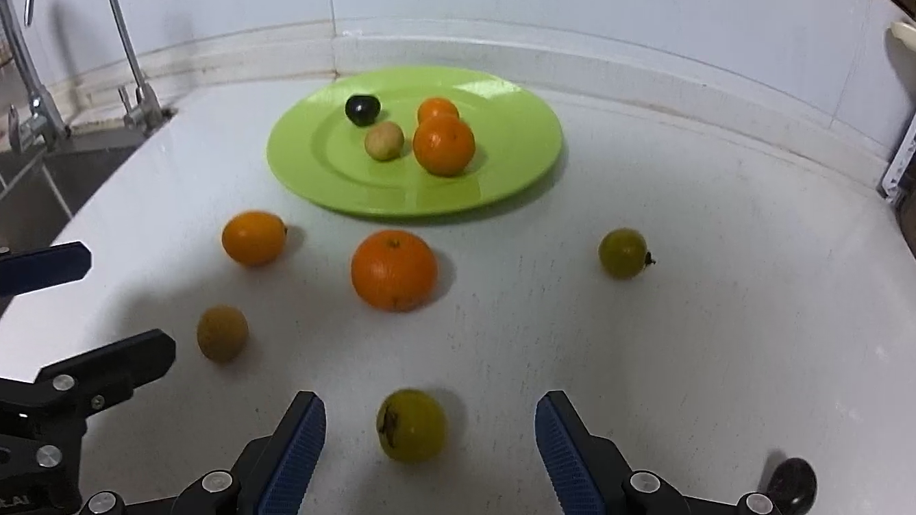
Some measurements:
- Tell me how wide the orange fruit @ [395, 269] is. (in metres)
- It measures about 0.04 metres.
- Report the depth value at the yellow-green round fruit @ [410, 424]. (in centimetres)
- The camera is 15 centimetres from the yellow-green round fruit @ [410, 424].
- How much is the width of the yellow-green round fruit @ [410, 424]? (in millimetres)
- That'd be about 26 millimetres.
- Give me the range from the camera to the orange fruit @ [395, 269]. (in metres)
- Somewhere near 0.19 metres.
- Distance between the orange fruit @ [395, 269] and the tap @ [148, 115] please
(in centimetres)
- Just about 42 centimetres.
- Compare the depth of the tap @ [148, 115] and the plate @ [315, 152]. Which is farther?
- The tap, I'd say.
